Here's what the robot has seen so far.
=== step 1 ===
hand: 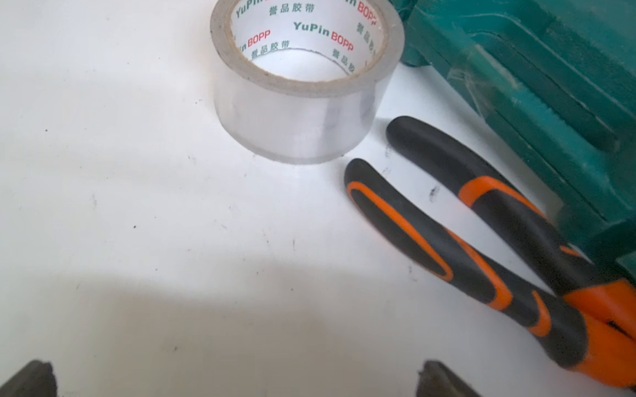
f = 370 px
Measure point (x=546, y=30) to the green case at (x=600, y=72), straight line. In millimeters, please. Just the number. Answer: 30
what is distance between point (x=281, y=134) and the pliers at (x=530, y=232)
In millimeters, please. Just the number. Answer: 112
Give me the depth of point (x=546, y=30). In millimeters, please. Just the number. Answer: 204
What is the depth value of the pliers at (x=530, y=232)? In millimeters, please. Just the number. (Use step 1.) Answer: 179
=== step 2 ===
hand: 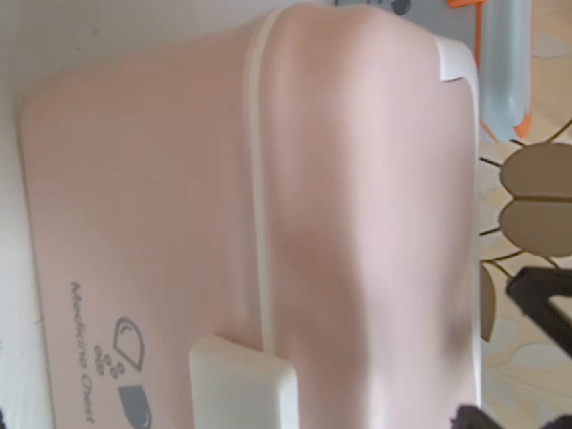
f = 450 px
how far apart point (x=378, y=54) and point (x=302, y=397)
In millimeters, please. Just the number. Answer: 88
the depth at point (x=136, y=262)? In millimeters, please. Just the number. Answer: 154
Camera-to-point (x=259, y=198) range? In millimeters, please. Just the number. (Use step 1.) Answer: 178
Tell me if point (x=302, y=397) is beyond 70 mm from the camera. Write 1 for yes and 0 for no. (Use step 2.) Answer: 1
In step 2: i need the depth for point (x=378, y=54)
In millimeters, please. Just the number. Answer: 122
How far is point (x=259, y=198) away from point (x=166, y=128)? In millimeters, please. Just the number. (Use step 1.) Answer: 66
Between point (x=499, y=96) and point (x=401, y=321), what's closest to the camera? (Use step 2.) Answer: point (x=401, y=321)
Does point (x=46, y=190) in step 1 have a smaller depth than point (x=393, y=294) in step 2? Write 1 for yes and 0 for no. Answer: 0
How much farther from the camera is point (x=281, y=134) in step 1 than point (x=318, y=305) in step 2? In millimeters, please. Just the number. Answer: 52
